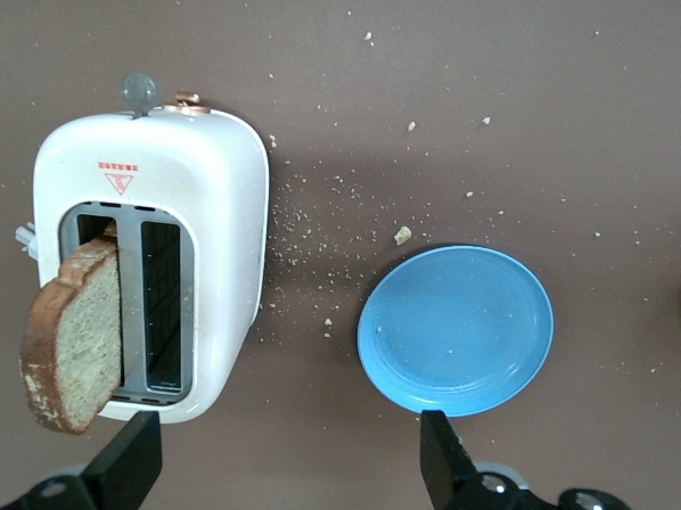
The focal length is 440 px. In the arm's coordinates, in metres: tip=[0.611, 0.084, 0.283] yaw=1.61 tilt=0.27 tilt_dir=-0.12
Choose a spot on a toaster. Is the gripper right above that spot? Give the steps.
Toaster: at (157, 271)
Spot straight below the gripper: (322, 213)
Gap right in the image ≈ -0.110 m
Gap up in the image ≈ -0.002 m
Image right, in the arm's axes = (cos(yaw), sin(yaw)) = (cos(1.61), sin(1.61)) = (-0.039, 0.999)
Image up, in the arm's axes = (-sin(yaw), cos(yaw)) = (-0.999, -0.039)
Move = gap right × image right + gap up × image up = -0.110 × (-0.039, 0.999) + (-0.002) × (-0.999, -0.039) = (0.006, -0.110) m
New position = tip + move = (0.611, 0.084) + (0.006, -0.110) = (0.617, -0.026) m
Length of the move = √(0.006² + (-0.110)²) = 0.110 m
Lined up (within 0.02 m)? 0.110 ≥ 0.02, so no
